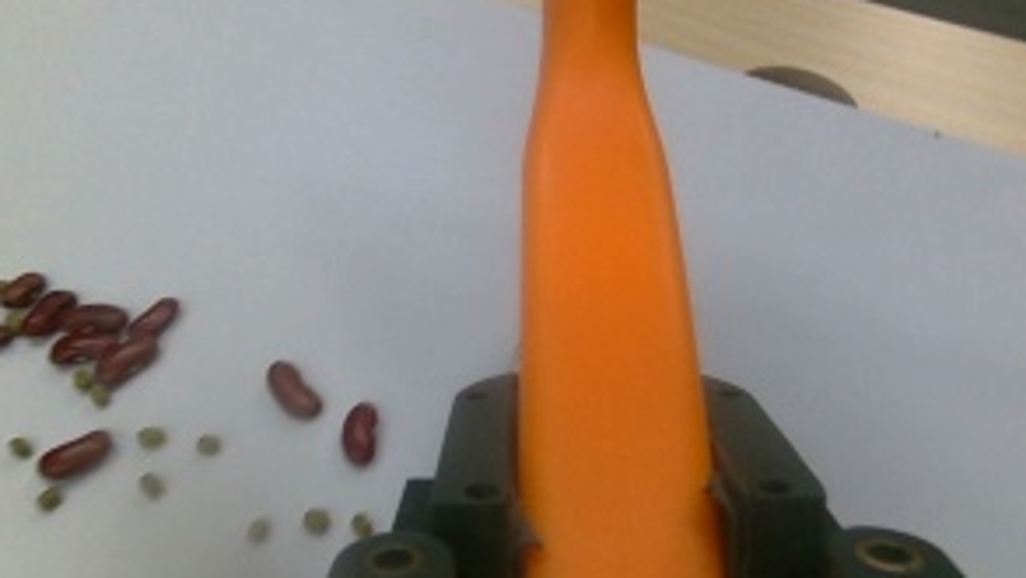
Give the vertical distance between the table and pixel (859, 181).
It's 0.000 metres up.
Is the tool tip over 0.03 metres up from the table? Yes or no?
yes
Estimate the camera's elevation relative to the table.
The camera is at 0.159 metres.
